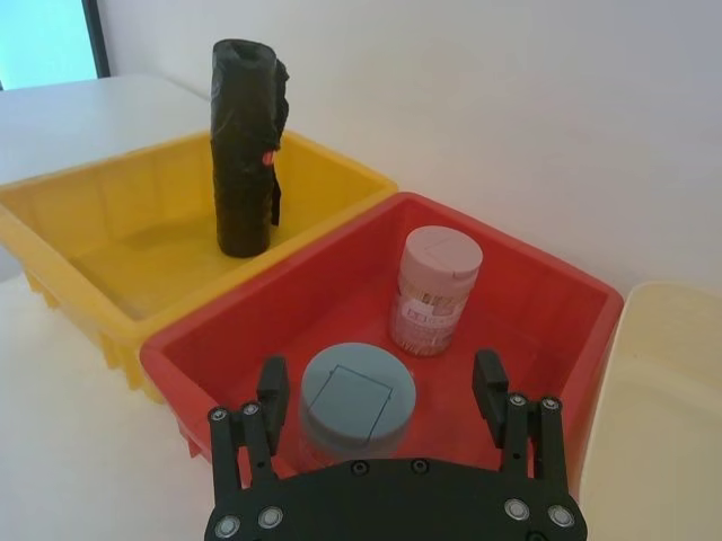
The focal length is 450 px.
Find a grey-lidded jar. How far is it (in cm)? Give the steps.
Position in the image: (355, 392)
Edges: (300, 397), (415, 397)
Apparent size = 415 - 300 = 115 px
Real size: about 4.8 cm
Distance = focal length * real size / apparent size = 450 * 4.8 / 115 = 18.8 cm
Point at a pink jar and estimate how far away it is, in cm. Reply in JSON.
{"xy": [434, 289], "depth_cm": 27.3}
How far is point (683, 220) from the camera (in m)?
0.32
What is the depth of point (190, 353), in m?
0.23
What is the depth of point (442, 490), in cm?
10.5
